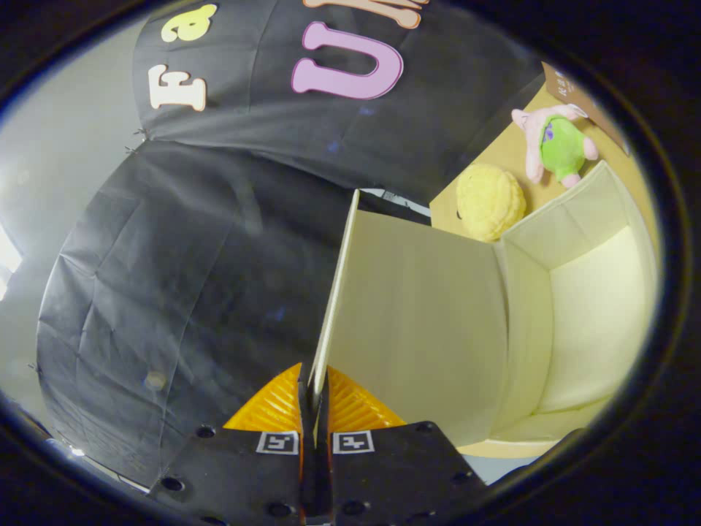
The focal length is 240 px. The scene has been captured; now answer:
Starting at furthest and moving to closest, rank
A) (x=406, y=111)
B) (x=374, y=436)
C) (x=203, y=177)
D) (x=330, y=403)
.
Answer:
(x=203, y=177)
(x=406, y=111)
(x=330, y=403)
(x=374, y=436)

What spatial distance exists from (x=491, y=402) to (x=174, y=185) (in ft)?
3.53

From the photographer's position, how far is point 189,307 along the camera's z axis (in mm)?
553

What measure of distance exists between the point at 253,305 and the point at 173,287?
256mm

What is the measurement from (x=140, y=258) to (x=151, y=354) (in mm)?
357

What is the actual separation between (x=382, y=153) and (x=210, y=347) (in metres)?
0.86

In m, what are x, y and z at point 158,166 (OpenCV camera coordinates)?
(-0.778, -0.485, 0.686)

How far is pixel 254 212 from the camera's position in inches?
28.58

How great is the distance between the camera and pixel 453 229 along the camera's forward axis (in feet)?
2.14

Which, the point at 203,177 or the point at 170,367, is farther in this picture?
the point at 203,177

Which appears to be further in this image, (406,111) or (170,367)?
(406,111)

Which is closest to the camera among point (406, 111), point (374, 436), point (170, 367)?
point (374, 436)

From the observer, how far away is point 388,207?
88.3 centimetres

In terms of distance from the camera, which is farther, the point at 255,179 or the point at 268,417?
the point at 255,179

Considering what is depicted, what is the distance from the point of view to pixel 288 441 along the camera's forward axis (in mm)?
58

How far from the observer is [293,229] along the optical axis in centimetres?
74.3

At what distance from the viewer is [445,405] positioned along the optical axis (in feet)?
0.54

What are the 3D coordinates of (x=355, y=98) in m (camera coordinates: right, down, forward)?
(0.040, -0.553, 0.543)

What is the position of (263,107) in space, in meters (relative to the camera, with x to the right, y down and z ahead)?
(-0.263, -0.607, 0.599)

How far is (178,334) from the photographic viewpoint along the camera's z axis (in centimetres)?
50.8

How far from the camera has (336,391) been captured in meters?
0.11

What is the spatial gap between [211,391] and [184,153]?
1043mm

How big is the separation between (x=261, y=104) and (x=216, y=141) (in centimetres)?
30.2
